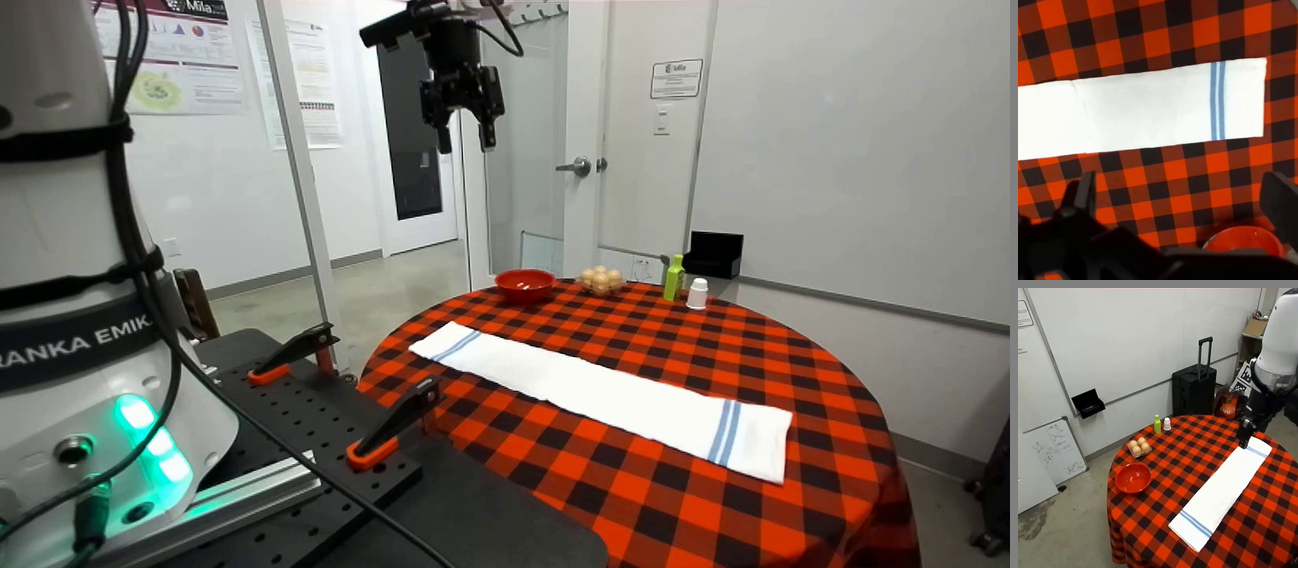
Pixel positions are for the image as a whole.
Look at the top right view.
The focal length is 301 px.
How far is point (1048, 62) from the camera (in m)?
0.518
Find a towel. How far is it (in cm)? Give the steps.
Position in the image: (1144, 110)
Endpoints: (1081, 79), (1089, 153)
Apparent span = √((1089 - 1081)² + (153 - 79)²) = 74 px
Actual span ≈ 14.2 cm
Distance from the camera = focal length × actual span / apparent span = 301 × 14.2 / 74 = 57.8 cm
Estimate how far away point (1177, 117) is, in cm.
54.4
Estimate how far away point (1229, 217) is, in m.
0.625
